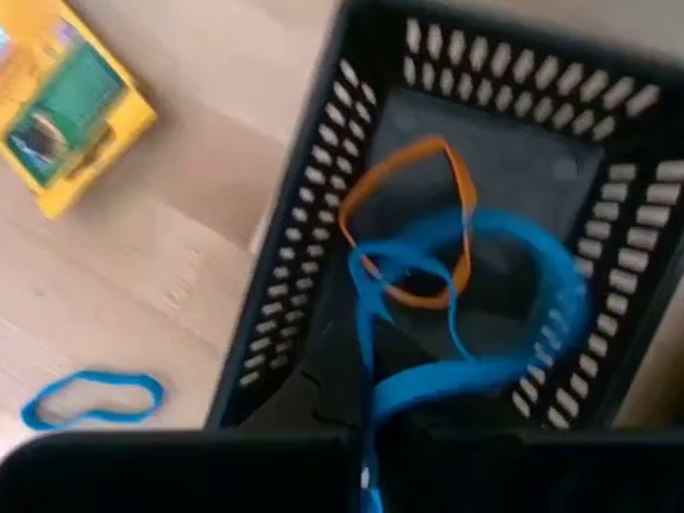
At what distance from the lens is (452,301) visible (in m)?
0.182

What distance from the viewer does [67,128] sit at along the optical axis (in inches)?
7.73

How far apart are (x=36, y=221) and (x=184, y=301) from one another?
0.086 metres

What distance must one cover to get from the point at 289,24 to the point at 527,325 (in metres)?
0.153

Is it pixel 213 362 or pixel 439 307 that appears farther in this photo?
pixel 213 362

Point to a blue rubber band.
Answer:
(492,355)

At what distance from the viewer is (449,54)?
148 mm

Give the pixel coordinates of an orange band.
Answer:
[415,214]

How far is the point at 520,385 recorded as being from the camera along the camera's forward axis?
17.7cm

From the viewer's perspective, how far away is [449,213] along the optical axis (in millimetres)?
183

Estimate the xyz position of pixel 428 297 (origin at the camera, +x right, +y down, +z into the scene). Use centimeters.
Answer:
(3.4, 1.6, 18.6)

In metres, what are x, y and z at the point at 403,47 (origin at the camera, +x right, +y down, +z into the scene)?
(0.020, -0.068, 0.151)

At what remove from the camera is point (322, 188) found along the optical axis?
0.524 ft

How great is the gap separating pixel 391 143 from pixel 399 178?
1.4 cm

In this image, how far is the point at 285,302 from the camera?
0.165 metres

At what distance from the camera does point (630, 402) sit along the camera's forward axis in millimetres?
183

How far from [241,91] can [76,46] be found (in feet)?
0.245

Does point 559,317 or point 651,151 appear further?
point 559,317
